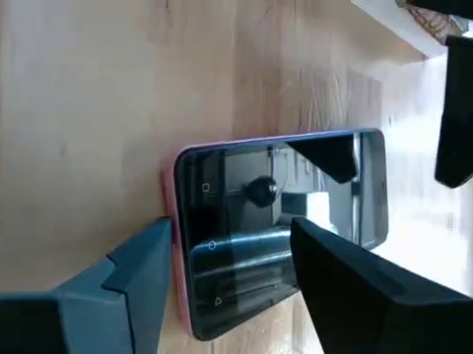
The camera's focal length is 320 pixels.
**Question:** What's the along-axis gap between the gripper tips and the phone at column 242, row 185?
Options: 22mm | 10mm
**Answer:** 22mm

